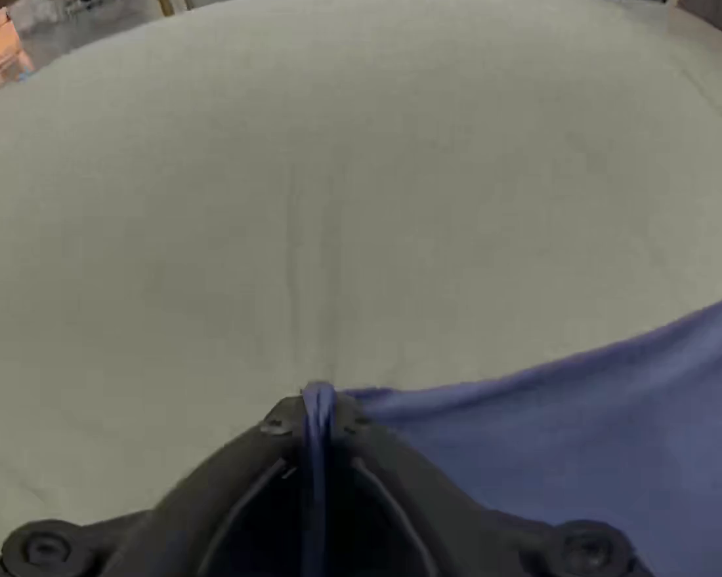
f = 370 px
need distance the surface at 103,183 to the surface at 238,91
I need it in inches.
That's roughly 6.0 in.
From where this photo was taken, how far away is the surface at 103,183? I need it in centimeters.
Somewhere near 23.8 cm.
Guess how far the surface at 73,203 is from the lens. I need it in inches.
That's 8.9 in.
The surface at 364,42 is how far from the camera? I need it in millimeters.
Close to 353 mm.
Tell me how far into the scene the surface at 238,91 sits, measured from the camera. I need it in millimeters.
Its depth is about 303 mm.
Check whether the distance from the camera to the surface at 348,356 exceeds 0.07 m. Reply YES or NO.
YES
